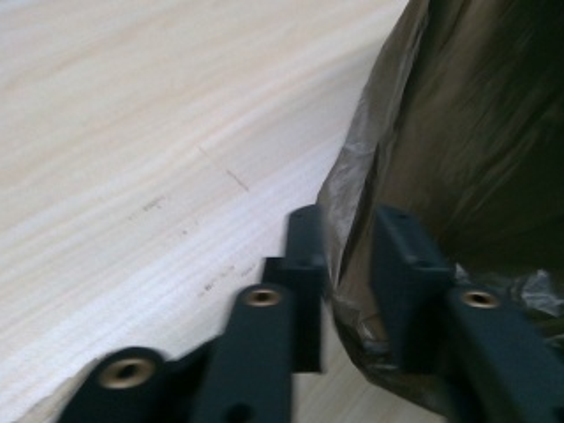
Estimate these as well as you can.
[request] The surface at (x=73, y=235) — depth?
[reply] 20.1 centimetres
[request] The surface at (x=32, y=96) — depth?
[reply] 26.2 centimetres
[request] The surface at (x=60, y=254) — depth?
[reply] 19.5 centimetres
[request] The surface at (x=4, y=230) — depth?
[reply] 20.4 centimetres
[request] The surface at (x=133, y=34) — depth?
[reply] 30.4 centimetres
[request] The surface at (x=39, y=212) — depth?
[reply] 21.0 centimetres
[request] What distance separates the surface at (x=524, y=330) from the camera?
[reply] 5.8 centimetres
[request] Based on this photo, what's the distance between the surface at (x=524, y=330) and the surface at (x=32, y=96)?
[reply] 30.2 centimetres
